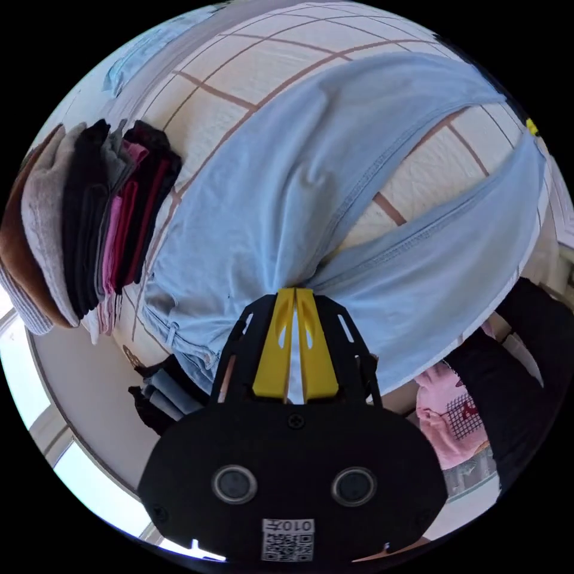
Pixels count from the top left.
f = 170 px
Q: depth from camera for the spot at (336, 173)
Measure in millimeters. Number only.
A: 169
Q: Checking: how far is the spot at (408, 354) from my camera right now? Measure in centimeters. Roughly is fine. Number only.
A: 22
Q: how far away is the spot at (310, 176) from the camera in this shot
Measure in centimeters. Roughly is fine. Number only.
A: 17
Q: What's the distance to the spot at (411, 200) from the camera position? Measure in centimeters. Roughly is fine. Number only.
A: 17
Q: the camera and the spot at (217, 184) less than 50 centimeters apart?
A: Yes.
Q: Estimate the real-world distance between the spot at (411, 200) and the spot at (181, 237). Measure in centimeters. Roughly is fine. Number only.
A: 37
